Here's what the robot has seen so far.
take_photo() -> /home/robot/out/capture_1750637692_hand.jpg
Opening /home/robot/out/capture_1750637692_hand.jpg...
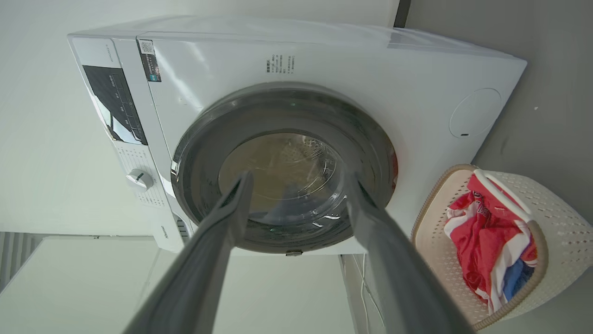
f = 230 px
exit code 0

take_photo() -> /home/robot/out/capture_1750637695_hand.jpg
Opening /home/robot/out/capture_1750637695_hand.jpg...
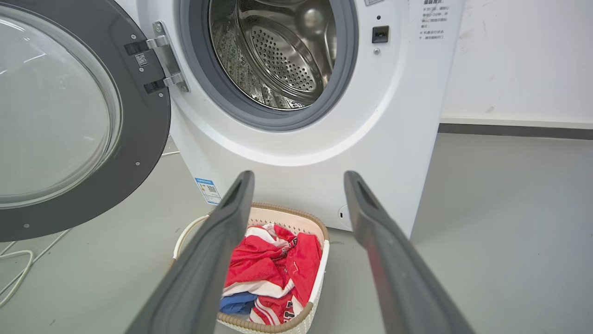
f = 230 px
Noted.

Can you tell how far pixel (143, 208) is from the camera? 85.1 centimeters
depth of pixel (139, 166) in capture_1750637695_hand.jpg 48.3 centimeters
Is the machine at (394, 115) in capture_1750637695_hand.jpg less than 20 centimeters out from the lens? no
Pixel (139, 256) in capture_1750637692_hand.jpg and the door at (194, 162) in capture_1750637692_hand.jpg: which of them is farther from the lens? pixel (139, 256) in capture_1750637692_hand.jpg
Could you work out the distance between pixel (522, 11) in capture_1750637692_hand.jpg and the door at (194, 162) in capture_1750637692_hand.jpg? 72.9 centimeters
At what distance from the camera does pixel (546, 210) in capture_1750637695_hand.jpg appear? 57.8 centimeters
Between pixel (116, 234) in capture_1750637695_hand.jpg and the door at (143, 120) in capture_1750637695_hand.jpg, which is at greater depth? pixel (116, 234) in capture_1750637695_hand.jpg
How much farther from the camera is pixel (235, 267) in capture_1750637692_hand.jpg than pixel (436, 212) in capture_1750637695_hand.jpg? 76.1 centimeters
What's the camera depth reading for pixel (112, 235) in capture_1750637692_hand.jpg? 152.7 centimeters
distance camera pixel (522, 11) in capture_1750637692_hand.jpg 43.7 centimeters
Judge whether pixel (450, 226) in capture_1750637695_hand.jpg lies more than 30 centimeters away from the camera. yes
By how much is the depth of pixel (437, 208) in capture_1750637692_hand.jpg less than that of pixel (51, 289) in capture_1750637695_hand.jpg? 8.6 centimeters
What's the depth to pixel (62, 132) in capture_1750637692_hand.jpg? 104.3 centimeters
